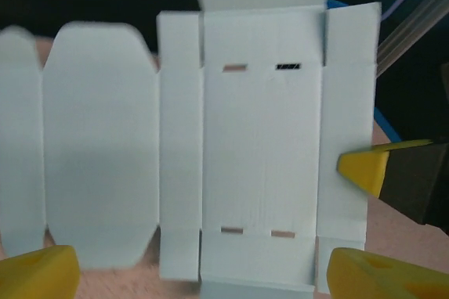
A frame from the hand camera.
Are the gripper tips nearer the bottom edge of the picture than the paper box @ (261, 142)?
yes

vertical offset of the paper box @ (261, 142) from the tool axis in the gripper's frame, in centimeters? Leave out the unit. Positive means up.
-4.0

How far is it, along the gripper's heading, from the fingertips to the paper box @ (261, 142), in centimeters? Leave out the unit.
17.0

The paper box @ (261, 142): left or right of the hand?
right

